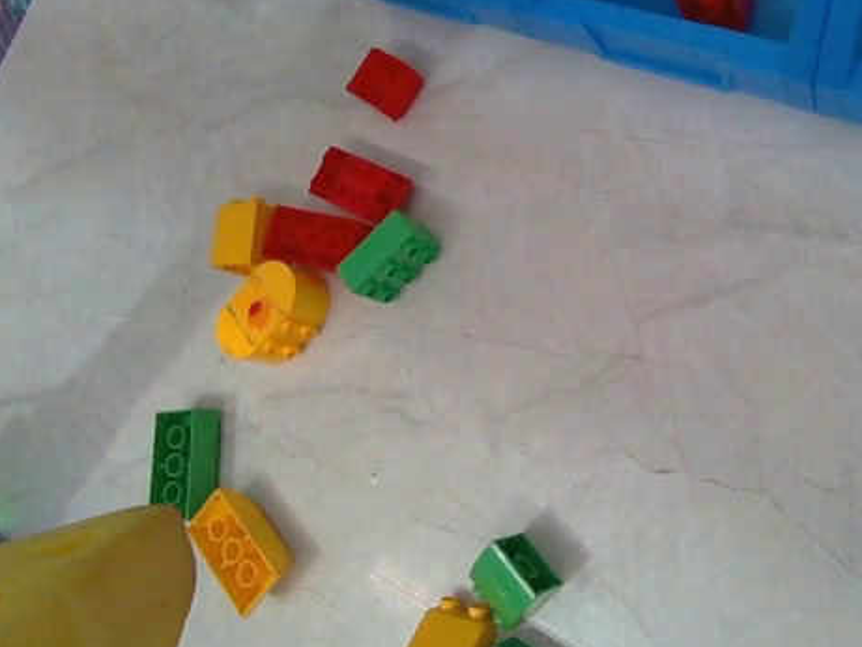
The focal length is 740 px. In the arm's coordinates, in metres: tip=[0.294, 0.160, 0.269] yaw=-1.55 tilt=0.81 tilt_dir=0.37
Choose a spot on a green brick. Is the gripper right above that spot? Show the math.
Green brick: pixel (389, 258)
Spot straight below the gripper: (749, 498)
Offset right in the image ≈ -0.172 m
Offset up in the image ≈ 0.124 m
Image right, in the arm's axes = (cos(yaw), sin(yaw)) = (cos(-1.55), sin(-1.55)) = (0.021, -1.000)
Image up, in the arm's axes = (-sin(yaw), cos(yaw)) = (1.000, 0.021)
Move = offset right × image right + offset up × image up = -0.172 × (0.021, -1.000) + 0.124 × (1.000, 0.021) = (0.120, 0.175) m
Target = tip + move = (0.294, 0.160) + (0.120, 0.175) = (0.414, 0.335) m
Distance to move = √(0.120² + 0.175²) = 0.212 m
Lined up (within 0.02 m)? 0.212 ≥ 0.02, so no
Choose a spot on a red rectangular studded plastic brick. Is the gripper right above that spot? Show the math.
Red rectangular studded plastic brick: pixel (356, 184)
Spot straight below the gripper: (749, 498)
Offset right in the image ≈ -0.202 m
Offset up in the image ≈ 0.175 m
Image right, in the arm's axes = (cos(yaw), sin(yaw)) = (cos(-1.55), sin(-1.55)) = (0.021, -1.000)
Image up, in the arm's axes = (-sin(yaw), cos(yaw)) = (1.000, 0.021)
Move = offset right × image right + offset up × image up = -0.202 × (0.021, -1.000) + 0.175 × (1.000, 0.021) = (0.171, 0.206) m
Target = tip + move = (0.294, 0.160) + (0.171, 0.206) = (0.465, 0.366) m
Distance to move = √(0.171² + 0.206²) = 0.268 m
Lined up (within 0.02 m)? 0.268 ≥ 0.02, so no
